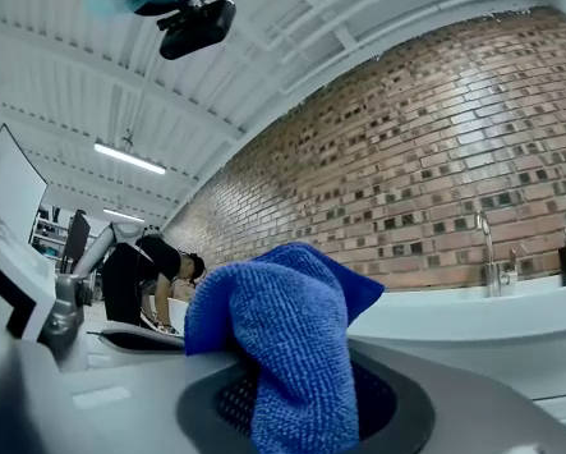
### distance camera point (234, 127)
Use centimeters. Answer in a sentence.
It's roughly 243.5 centimeters from the lens.

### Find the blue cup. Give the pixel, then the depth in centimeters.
I don't see the blue cup anywhere in the frame.

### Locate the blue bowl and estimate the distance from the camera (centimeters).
The camera can't see the blue bowl from here.

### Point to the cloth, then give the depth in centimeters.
(288, 372), 5.2 centimeters

